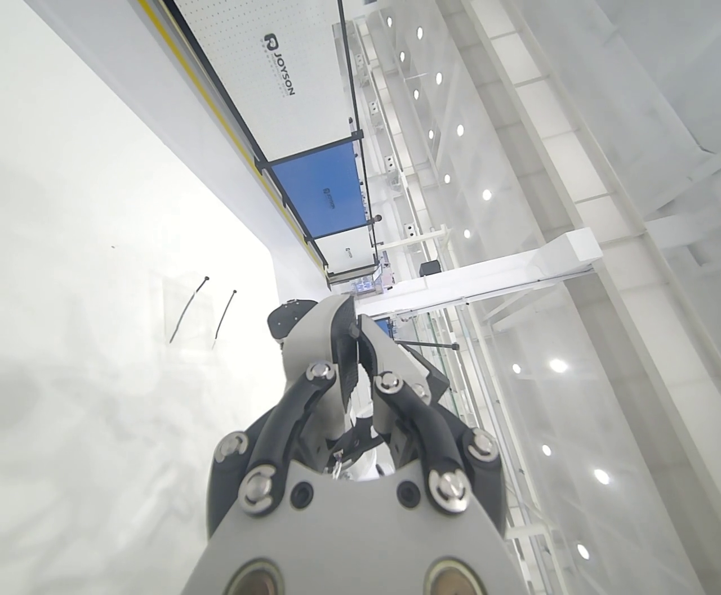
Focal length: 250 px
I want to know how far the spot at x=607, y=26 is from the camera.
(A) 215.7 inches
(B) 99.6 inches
B

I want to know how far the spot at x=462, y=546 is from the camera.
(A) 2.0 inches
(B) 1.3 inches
A

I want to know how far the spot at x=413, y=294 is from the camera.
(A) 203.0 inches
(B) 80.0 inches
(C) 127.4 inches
C

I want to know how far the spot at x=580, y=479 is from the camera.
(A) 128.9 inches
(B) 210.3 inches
A

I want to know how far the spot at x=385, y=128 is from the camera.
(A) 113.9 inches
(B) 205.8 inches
B

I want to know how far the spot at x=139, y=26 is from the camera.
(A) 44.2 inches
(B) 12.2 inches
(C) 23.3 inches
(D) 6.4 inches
A

